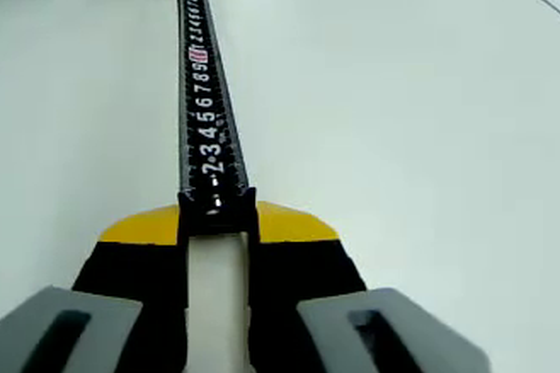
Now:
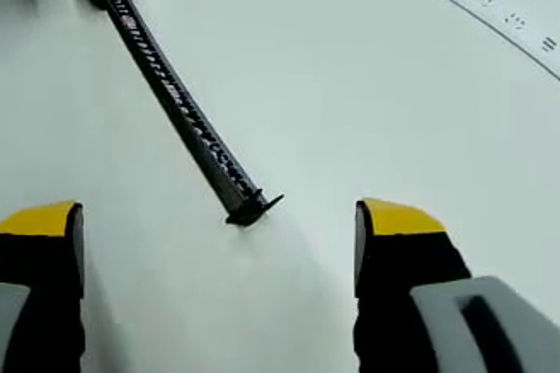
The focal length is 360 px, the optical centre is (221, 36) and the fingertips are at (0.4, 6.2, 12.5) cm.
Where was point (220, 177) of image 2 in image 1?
[204, 169]
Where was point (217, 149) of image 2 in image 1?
[224, 137]
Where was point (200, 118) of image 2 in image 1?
[222, 97]
